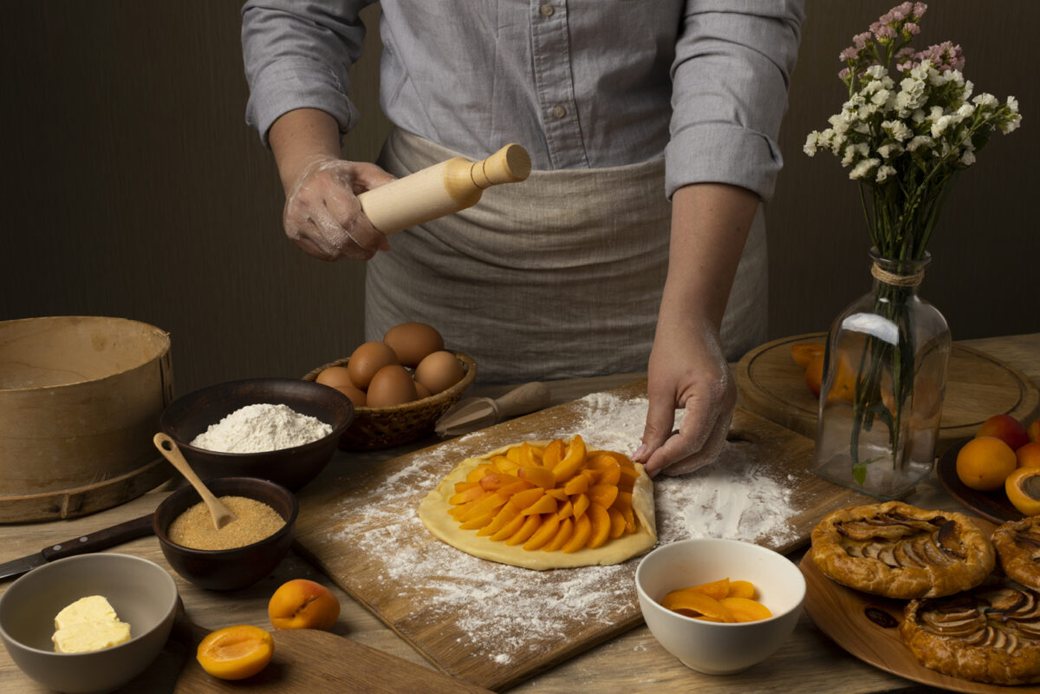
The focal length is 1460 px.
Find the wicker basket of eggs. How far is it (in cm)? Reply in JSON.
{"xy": [397, 385], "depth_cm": 143.0}
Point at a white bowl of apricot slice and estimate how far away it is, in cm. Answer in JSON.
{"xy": [718, 603], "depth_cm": 111.3}
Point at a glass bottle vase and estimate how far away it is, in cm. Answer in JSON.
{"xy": [882, 386], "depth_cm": 129.5}
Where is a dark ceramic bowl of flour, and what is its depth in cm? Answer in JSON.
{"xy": [259, 428], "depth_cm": 130.9}
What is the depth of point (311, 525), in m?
1.294
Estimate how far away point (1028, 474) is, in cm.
127.0
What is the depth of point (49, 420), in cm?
126.5
